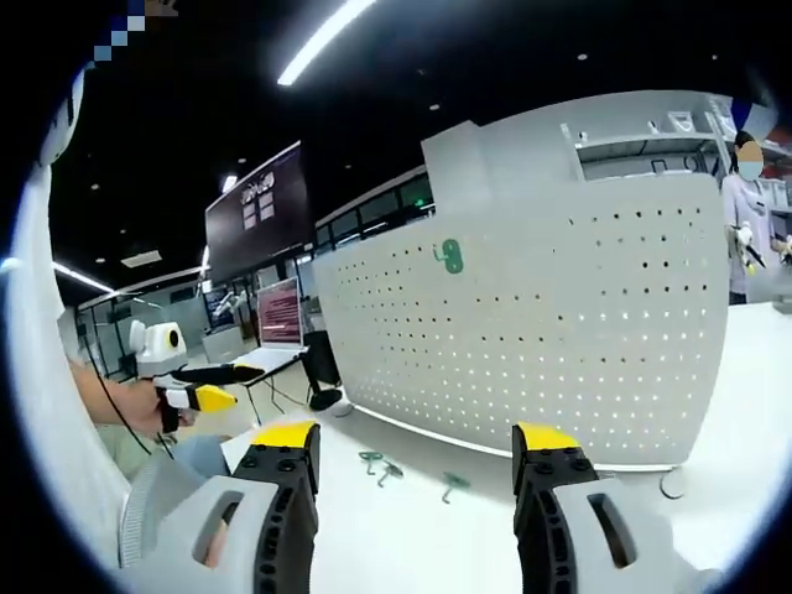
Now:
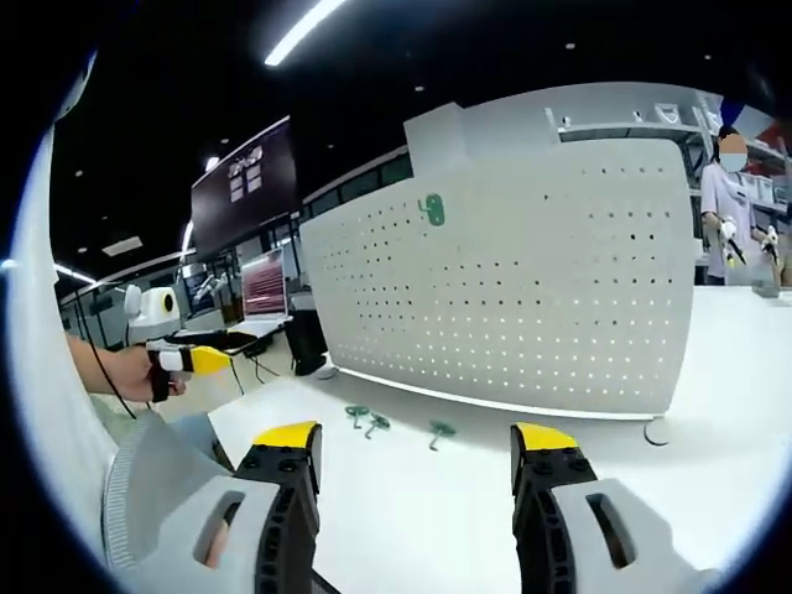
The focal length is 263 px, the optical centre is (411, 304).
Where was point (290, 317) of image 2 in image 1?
[306, 347]
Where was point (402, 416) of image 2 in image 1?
[416, 465]
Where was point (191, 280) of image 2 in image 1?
[211, 295]
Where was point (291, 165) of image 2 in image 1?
[303, 192]
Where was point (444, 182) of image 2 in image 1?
[462, 225]
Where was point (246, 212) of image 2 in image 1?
[260, 240]
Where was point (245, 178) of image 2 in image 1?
[258, 206]
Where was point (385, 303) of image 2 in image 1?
[399, 345]
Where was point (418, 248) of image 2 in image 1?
[435, 296]
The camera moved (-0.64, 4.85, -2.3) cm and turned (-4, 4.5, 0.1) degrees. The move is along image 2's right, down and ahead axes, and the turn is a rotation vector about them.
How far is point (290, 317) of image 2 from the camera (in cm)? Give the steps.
Match in image 1: (306, 347)
Lens distortion: too large to triangulate
Depth: about 80.9 cm
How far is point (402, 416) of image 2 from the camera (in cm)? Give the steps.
Match in image 1: (416, 465)
Lens distortion: too large to triangulate
Depth: about 41.9 cm
